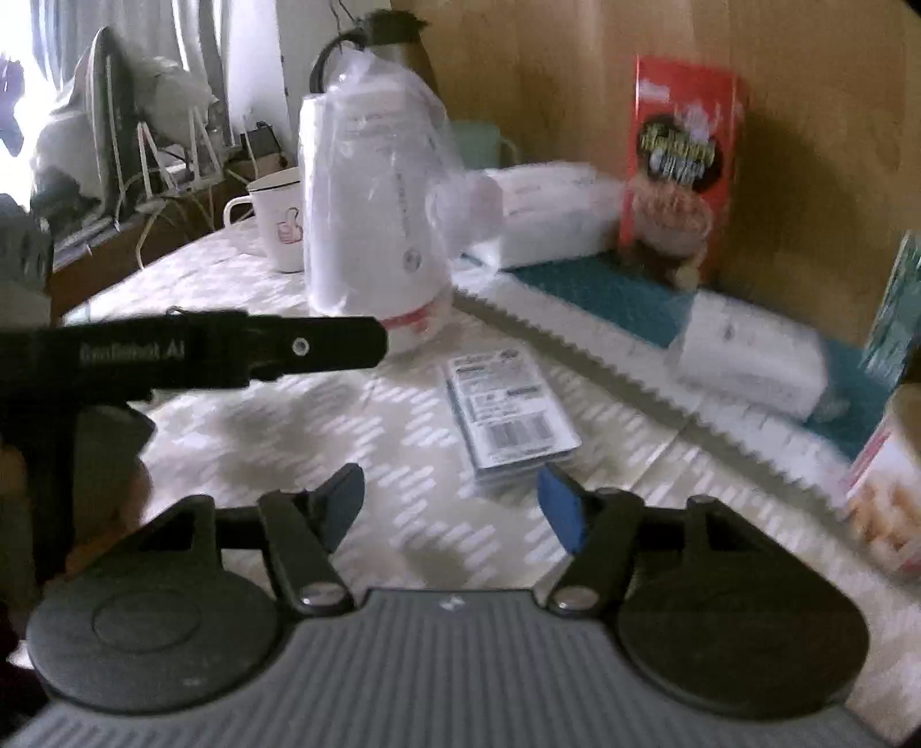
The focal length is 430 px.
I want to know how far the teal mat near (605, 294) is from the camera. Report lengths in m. 0.294 metres
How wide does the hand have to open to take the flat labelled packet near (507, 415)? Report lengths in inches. 1.9 inches
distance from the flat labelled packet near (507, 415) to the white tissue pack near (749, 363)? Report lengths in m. 0.132 metres
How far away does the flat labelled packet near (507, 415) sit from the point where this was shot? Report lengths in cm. 18.8 centimetres
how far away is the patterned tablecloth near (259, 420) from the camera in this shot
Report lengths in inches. 8.2 inches
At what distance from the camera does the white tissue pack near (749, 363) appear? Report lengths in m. 0.183 metres
